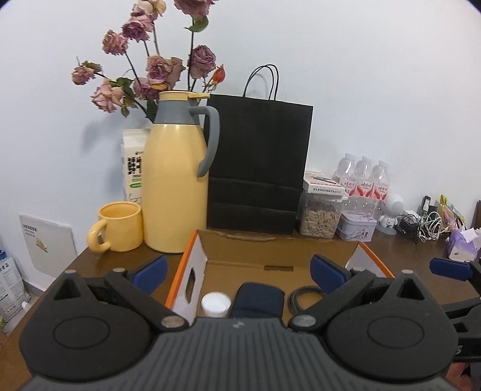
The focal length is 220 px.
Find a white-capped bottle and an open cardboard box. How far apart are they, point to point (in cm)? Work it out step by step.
White-capped bottle: at (215, 304), depth ~ 29.7 cm
Open cardboard box: at (280, 251), depth ~ 41.3 cm
Difference in the image plane ~ 12.3 cm
Depth difference = 41.3 - 29.7 = 11.6 cm
Distance = sqrt(difference in the image plane**2 + depth difference**2) = sqrt(12.3**2 + 11.6**2) = 16.9 cm
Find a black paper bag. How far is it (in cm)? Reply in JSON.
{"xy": [258, 165], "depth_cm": 53.5}
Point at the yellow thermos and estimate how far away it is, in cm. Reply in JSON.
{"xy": [176, 180], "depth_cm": 39.4}
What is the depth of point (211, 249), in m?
0.410
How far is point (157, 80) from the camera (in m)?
0.379
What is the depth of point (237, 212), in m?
0.566
